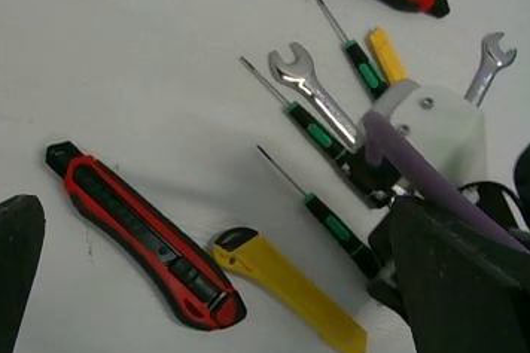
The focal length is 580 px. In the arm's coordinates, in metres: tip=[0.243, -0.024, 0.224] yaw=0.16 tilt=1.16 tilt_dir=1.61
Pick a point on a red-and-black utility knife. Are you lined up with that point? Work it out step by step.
Red-and-black utility knife: pixel (198, 292)
Spot straight below the gripper: (134, 259)
Error right in the picture ≈ 0.038 m
Error up in the picture ≈ -0.019 m
Picture right, in the arm's axes = (cos(yaw), sin(yaw)) = (cos(0.16), sin(0.16)) = (0.987, 0.159)
Picture up, in the arm's axes = (-sin(yaw), cos(yaw)) = (-0.159, 0.987)
Move = error right × picture right + error up × picture up = 0.038 × (0.987, 0.159) + (-0.019) × (-0.159, 0.987) = (0.041, -0.013) m
New position = tip + move = (0.243, -0.024) + (0.041, -0.013) = (0.284, -0.037) m
Distance to move = √(0.041² + (-0.013)²) = 0.043 m
Lined up (within 0.02 m)? 0.043 ≥ 0.02, so no
